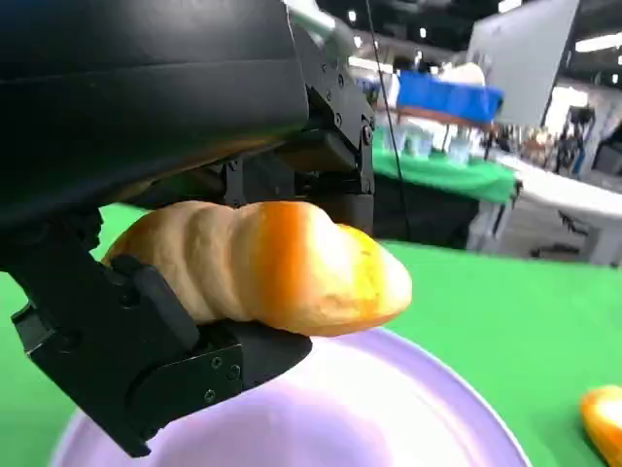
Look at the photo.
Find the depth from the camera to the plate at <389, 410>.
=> 208 mm from the camera.
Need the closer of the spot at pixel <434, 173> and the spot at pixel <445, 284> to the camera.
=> It's the spot at pixel <445, 284>.
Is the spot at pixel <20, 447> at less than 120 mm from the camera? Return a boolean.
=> false
